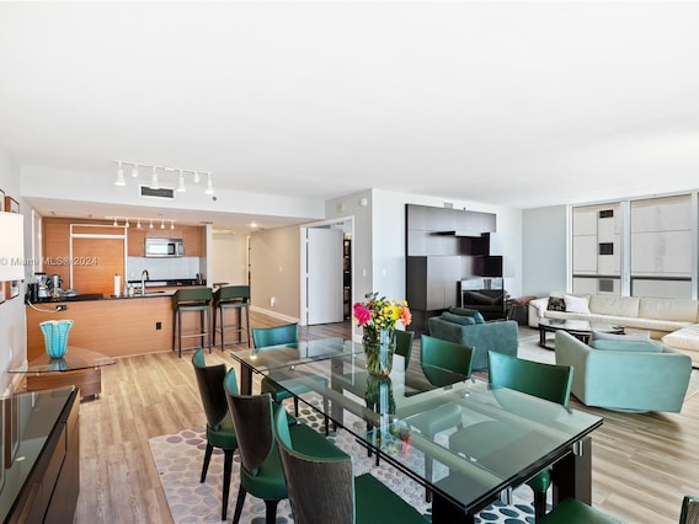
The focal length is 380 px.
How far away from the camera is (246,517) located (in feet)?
6.84

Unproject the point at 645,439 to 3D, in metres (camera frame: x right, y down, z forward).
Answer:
(2.34, 1.41, 3.12)

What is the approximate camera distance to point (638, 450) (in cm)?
292

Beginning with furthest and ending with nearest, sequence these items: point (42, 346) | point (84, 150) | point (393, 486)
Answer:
point (42, 346) > point (84, 150) > point (393, 486)

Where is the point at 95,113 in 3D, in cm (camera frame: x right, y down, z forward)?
(-203, -118, 295)

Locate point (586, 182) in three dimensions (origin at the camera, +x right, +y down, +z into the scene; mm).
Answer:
(3679, -1233, 6072)

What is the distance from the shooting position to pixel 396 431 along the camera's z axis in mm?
1733

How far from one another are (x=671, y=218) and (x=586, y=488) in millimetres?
7468

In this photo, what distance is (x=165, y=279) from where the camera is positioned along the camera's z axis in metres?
8.11

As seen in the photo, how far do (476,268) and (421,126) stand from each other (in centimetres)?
530

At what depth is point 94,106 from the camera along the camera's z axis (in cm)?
281

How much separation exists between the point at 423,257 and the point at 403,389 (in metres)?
4.50

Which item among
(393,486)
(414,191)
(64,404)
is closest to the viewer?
(64,404)

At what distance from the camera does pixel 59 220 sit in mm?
6767

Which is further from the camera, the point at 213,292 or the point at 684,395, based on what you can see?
the point at 213,292

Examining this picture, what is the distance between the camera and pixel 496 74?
2.45 metres

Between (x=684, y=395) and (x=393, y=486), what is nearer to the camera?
(x=393, y=486)

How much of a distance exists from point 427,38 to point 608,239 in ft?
24.8

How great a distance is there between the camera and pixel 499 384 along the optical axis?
238 centimetres

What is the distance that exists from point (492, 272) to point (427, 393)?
628 centimetres

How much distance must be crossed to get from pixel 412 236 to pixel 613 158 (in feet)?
10.2

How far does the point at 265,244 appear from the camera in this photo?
9.73 meters

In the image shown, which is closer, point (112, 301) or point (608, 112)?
point (608, 112)
